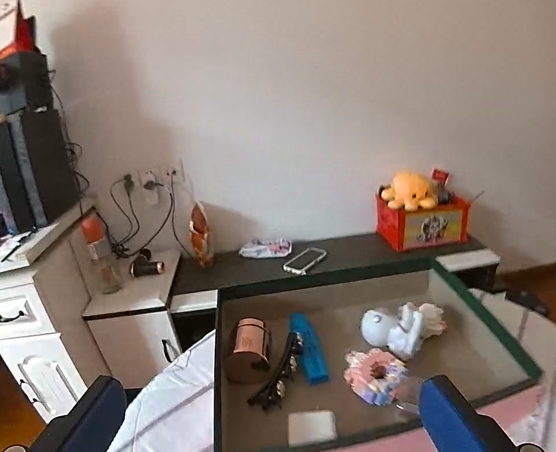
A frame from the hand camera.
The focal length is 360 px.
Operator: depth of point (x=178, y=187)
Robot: 1.260 m
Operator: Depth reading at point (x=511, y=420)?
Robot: 0.226 m
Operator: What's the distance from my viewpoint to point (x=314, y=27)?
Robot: 1.131 m
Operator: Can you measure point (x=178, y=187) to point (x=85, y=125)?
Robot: 0.433 m
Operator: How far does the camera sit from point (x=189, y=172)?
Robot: 1.249 m
